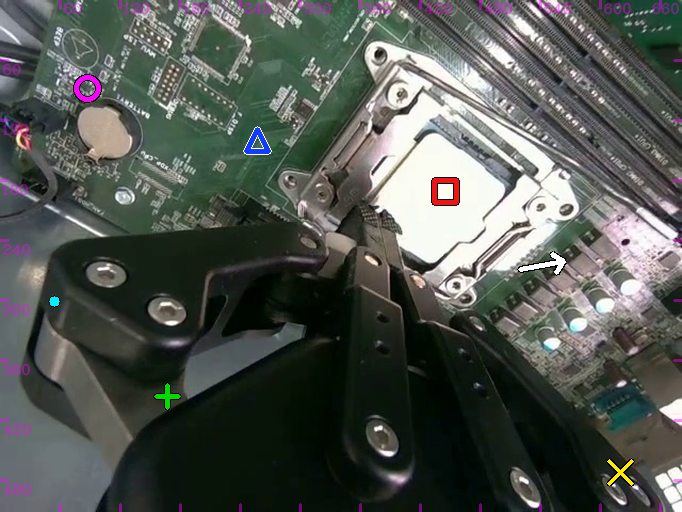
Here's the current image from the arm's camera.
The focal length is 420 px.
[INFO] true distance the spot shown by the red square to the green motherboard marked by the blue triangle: 2.9 inches
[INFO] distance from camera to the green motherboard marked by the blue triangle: 6.2 inches
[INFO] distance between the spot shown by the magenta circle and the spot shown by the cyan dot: 4.6 inches
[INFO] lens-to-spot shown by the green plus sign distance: 2.7 inches
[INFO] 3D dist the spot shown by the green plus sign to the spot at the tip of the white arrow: 6.5 inches
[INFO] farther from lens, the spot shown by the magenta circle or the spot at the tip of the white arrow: the spot at the tip of the white arrow
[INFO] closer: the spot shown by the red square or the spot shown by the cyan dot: the spot shown by the cyan dot
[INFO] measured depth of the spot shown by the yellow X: 3.2 inches
